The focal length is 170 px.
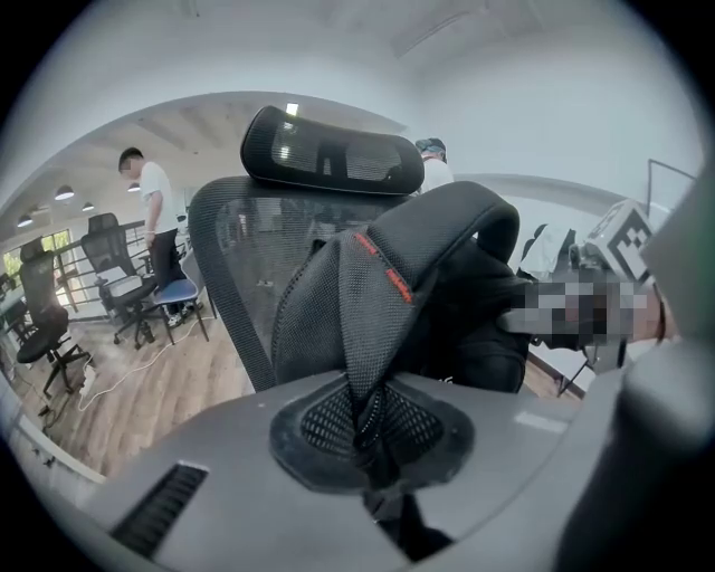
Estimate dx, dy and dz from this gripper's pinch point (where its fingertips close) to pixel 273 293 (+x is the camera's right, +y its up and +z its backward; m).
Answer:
(-0.149, 0.039, -0.148)

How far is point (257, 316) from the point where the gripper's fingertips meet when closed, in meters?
0.22

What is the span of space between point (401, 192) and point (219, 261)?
0.38 meters

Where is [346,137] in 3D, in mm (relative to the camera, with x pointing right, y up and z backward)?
(-24, 288, -268)

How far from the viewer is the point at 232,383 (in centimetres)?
86.0

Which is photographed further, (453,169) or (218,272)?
(453,169)

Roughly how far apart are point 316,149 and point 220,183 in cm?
16.8

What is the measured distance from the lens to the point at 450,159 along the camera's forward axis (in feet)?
4.69

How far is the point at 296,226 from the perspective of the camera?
0.27 m

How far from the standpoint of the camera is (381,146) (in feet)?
0.97

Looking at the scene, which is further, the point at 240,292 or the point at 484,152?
the point at 484,152

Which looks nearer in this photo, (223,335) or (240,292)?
(240,292)

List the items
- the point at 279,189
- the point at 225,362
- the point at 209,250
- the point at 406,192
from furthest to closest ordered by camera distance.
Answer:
the point at 225,362
the point at 406,192
the point at 279,189
the point at 209,250

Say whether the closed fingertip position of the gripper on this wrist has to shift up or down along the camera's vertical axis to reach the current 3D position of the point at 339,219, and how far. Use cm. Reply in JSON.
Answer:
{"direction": "up", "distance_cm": 17.5}

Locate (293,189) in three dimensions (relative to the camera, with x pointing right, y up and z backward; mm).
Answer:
(-113, 163, -255)

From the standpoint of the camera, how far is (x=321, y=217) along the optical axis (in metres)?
0.28

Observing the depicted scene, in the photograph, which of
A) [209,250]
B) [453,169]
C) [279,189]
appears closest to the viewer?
[209,250]

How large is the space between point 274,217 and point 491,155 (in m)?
1.90

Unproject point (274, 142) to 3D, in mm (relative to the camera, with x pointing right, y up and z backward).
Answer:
(-128, 215, -193)

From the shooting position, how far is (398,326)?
0.314 feet

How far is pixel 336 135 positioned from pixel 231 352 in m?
1.46

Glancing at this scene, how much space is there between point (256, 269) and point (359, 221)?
20.7 centimetres

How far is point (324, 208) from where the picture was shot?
0.29 metres

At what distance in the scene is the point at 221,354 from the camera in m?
1.01

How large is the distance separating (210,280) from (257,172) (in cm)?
17.6

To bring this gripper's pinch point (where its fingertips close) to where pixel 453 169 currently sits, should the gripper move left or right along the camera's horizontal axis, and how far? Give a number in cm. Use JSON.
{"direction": "right", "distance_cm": 98.8}

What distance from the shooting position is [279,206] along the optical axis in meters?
0.25
